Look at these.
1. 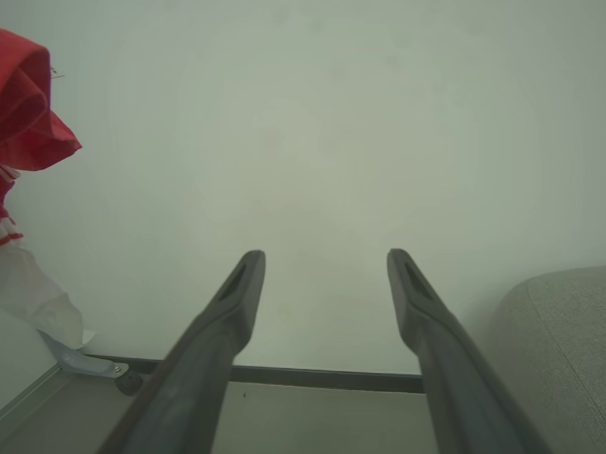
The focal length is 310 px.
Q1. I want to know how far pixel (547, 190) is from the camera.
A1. Around 40.6 centimetres

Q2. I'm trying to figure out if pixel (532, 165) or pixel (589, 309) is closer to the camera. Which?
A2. Pixel (589, 309)

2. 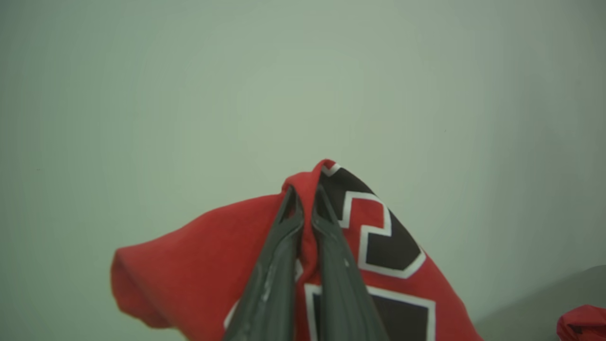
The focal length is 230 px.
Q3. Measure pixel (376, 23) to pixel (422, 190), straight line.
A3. Around 41.4 centimetres

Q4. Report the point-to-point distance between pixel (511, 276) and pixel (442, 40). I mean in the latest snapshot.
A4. Around 76.0 centimetres

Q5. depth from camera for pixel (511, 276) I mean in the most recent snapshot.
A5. Around 71.2 centimetres

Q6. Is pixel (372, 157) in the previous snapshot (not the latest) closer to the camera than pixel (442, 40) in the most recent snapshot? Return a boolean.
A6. True

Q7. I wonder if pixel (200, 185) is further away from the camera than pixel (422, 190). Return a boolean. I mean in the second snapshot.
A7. False

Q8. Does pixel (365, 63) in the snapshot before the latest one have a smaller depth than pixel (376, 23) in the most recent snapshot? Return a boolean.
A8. True

